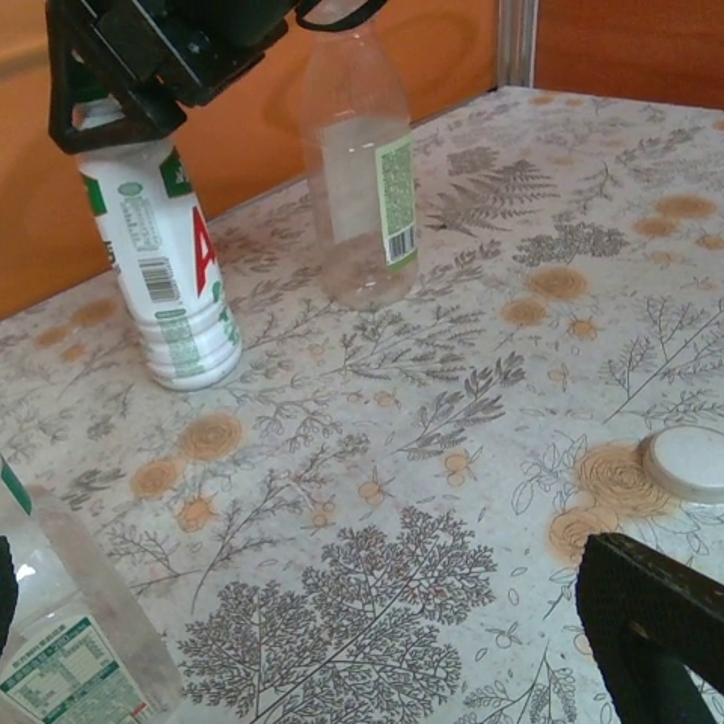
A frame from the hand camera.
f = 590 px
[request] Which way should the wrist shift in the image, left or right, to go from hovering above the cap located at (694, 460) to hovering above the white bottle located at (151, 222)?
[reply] left
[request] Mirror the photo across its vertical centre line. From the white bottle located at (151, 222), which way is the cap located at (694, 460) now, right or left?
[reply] left
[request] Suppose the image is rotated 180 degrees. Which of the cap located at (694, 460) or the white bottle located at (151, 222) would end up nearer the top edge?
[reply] the cap
